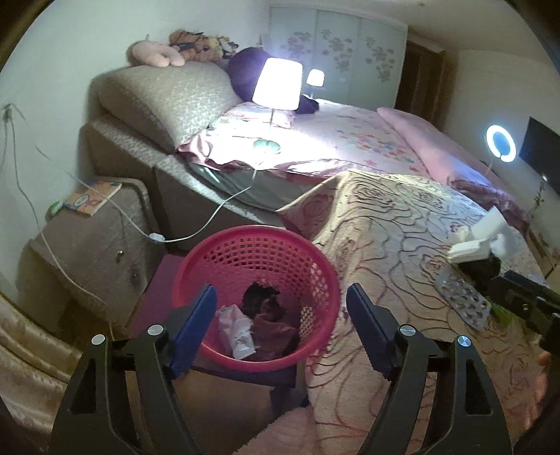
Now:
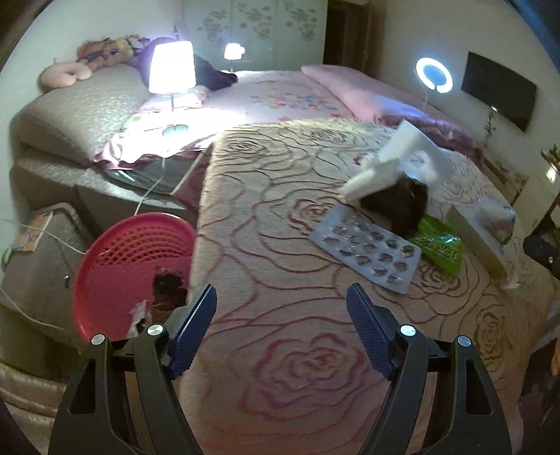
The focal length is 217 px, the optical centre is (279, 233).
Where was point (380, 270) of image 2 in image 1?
[469, 314]
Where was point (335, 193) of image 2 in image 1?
[444, 254]
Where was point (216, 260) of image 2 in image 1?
[382, 291]
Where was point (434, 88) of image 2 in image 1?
[499, 156]
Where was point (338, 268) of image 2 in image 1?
[449, 309]
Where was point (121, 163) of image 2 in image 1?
[208, 161]
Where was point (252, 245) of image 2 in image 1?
[402, 283]
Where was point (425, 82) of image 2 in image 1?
[493, 150]
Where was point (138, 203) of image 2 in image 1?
[219, 205]
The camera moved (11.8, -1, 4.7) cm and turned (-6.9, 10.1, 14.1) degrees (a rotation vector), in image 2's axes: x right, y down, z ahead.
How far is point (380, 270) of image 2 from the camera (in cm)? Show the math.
Match in image 1: (469, 314)
Lens distortion: too large to triangulate
Estimated depth ≈ 15.8 cm
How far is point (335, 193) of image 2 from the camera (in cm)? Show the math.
Match in image 1: (444, 254)
Lens distortion: too large to triangulate
Estimated depth ≈ 21.9 cm
